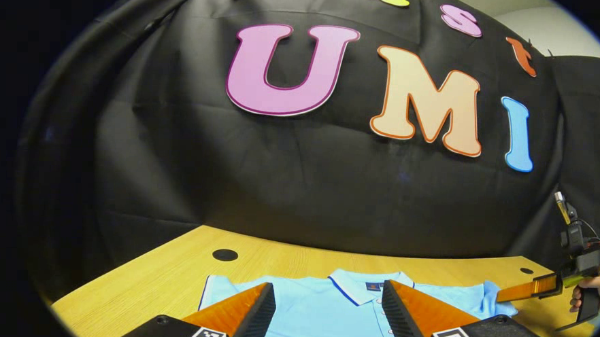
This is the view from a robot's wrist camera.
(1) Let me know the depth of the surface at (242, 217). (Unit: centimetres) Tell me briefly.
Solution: I'd estimate 52.4 centimeters.
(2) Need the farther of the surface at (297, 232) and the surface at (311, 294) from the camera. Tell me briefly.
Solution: The surface at (297, 232) is the farther one.
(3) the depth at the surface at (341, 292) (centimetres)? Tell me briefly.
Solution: Close to 30.4 centimeters.
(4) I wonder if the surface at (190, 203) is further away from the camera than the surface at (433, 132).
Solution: Yes.
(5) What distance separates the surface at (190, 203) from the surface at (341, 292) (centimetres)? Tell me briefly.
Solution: Approximately 45.1 centimeters.
